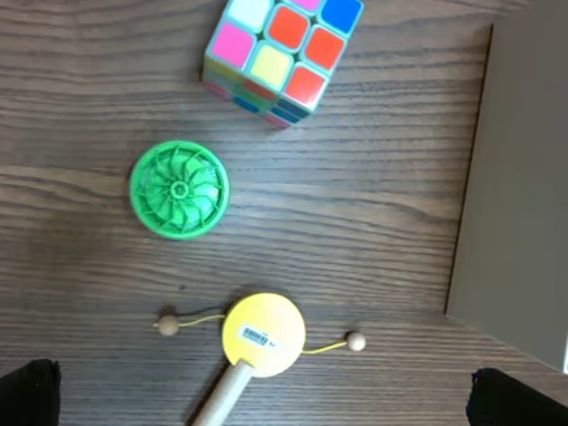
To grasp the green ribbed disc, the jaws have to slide left.
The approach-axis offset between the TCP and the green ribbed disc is 13 cm.
